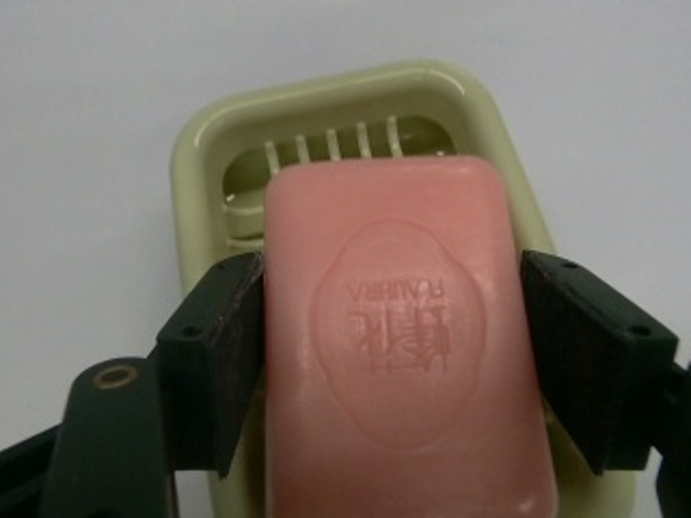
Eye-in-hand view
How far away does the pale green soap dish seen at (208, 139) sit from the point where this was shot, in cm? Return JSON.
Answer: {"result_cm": 11.9}
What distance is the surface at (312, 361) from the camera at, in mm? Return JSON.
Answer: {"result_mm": 79}
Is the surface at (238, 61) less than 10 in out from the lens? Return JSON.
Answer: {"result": true}
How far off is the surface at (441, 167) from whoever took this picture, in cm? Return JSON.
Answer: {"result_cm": 9.2}
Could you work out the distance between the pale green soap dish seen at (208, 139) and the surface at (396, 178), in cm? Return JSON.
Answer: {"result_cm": 5.5}
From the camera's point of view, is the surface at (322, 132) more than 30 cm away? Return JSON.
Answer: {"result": false}
